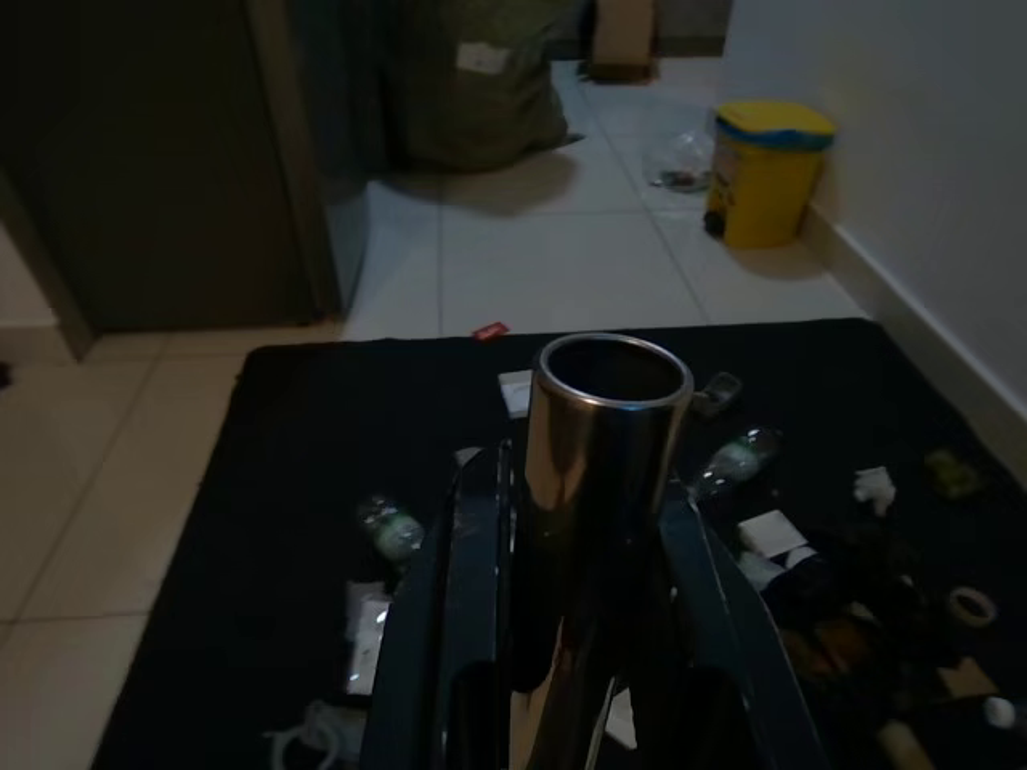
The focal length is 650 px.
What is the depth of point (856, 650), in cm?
60.1
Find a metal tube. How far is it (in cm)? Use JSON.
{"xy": [600, 457], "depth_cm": 7.1}
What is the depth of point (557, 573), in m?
0.079
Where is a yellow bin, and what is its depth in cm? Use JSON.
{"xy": [772, 143], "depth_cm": 115.7}
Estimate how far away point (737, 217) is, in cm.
126.4
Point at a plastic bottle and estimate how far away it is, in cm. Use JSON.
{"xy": [746, 453], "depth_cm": 82.3}
